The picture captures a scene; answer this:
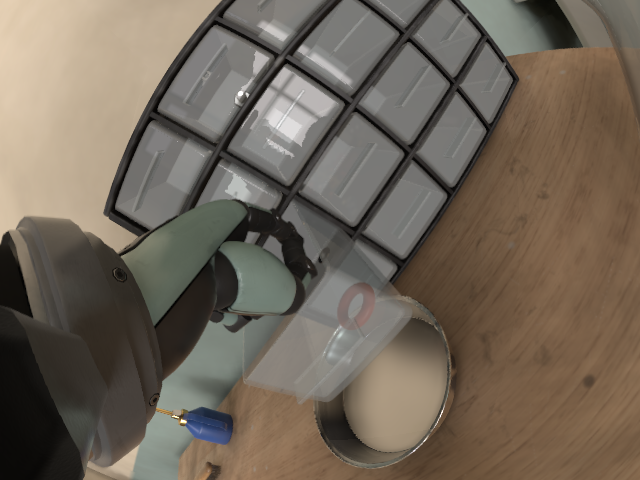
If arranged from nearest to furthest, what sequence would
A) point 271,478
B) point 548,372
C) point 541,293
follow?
1. point 548,372
2. point 541,293
3. point 271,478

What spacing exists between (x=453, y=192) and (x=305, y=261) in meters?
0.191

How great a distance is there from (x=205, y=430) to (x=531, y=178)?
647 millimetres

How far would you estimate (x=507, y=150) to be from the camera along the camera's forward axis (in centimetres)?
20.6

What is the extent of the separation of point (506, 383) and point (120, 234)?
534 millimetres

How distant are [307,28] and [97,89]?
36.8cm

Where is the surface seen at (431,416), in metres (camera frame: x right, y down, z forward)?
(0.083, 0.131, 0.145)

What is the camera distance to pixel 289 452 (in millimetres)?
254

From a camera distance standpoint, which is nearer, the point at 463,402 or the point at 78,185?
the point at 463,402

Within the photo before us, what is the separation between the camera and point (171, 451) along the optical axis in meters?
0.628

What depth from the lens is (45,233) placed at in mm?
29

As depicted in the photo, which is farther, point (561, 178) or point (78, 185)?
point (78, 185)

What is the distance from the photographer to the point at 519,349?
0.415ft

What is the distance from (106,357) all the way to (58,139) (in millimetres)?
516

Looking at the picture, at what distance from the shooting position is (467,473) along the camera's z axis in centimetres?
10.1

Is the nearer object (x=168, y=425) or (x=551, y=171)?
(x=551, y=171)

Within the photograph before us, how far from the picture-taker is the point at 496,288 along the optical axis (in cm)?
16.6

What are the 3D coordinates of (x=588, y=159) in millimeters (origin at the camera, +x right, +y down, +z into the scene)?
(223, -67, 118)

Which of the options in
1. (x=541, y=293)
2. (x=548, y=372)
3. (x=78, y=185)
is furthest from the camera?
(x=78, y=185)

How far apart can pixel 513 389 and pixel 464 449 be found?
5.5 cm

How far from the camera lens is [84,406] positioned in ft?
0.039

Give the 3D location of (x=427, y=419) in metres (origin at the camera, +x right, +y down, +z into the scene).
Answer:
(0.080, 0.134, 0.146)

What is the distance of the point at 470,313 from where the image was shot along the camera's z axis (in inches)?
6.96
